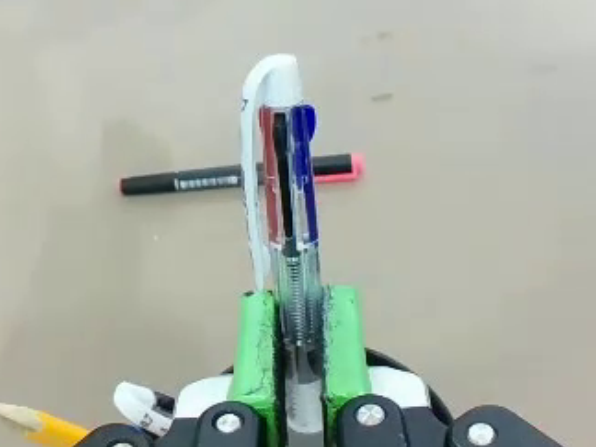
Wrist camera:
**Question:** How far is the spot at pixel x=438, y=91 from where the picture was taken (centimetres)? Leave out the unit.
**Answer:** 38

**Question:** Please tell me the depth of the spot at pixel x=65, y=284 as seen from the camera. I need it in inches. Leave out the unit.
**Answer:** 13

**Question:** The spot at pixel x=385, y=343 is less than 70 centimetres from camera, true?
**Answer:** yes

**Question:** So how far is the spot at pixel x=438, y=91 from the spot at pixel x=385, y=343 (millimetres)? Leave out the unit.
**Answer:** 163

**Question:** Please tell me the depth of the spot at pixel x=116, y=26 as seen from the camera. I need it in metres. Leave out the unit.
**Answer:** 0.45

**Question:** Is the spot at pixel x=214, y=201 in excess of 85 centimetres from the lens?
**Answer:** no

